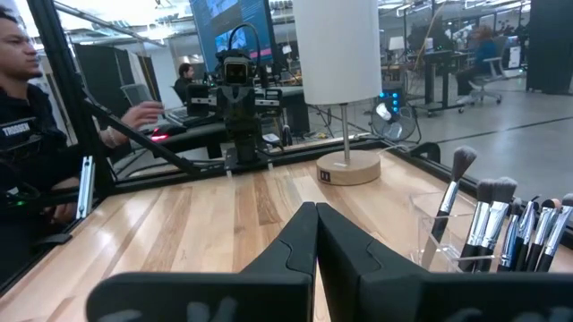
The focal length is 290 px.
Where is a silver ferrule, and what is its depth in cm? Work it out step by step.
Position in the image: (448, 199)
Edge pixels: (444, 211), (455, 181)
Span in the image = sqrt((455 - 444)^2 + (211 - 181)^2) = 32 px
Actual span: about 3.7 cm
Distance from the camera = focal length * actual span / span in the image = 290 * 3.7 / 32 = 33.5 cm
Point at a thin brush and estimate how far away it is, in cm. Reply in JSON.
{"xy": [506, 184], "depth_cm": 27.3}
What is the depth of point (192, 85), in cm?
55.8
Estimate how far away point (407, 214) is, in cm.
46.3
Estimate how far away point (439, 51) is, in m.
4.445
